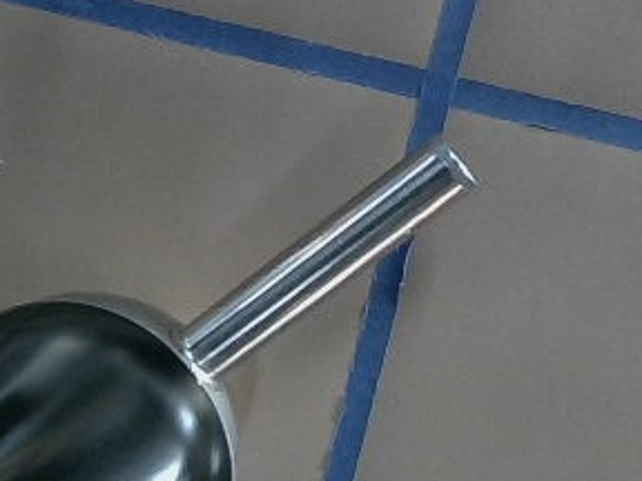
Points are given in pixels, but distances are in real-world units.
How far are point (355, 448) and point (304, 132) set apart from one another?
106mm

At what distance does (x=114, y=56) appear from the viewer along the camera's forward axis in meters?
0.33

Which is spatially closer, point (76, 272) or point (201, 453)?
point (201, 453)

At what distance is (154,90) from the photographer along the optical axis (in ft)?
1.09

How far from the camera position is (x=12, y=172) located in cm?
33.4

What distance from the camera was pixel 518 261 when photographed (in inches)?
13.26

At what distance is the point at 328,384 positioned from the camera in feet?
1.11

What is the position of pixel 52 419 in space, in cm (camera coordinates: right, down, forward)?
(-8.2, 5.5, 31.1)

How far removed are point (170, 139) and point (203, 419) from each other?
9.2 centimetres

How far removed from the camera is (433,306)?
0.34m

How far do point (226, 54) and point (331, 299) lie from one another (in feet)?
0.28

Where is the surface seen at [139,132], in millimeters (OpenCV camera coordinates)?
(-59, -35, 333)

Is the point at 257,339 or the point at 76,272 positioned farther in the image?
the point at 76,272

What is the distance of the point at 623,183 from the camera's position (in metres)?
0.34

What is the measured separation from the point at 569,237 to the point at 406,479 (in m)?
0.10

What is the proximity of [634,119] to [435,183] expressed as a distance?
0.09m

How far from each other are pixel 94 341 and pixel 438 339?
111mm

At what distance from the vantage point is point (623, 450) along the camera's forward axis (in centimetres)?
34.2

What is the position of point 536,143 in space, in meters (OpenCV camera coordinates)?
(0.069, -0.031, 0.334)

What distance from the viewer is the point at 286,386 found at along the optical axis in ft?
1.11
